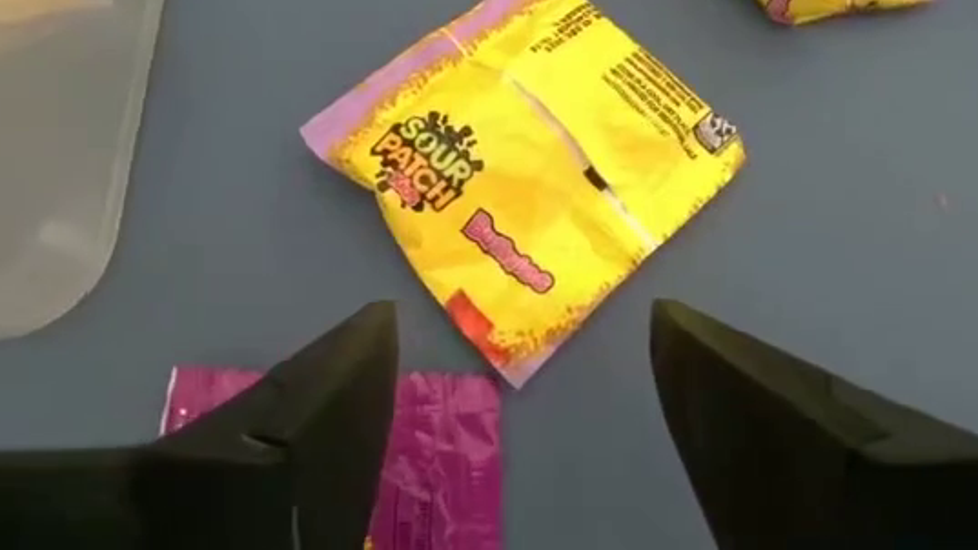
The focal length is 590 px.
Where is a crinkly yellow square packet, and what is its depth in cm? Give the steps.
Location: (525, 164)
Opposite edges: (417, 43), (635, 268)
Apparent size = √((635 - 417)² + (268 - 43)²) = 313 px
Real size ≈ 7.6 cm
Depth = focal length · real size / apparent size = 590 · 7.6 / 313 = 14.3 cm
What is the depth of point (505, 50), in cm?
14.5
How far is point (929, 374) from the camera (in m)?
0.13
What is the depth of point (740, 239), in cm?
13.9
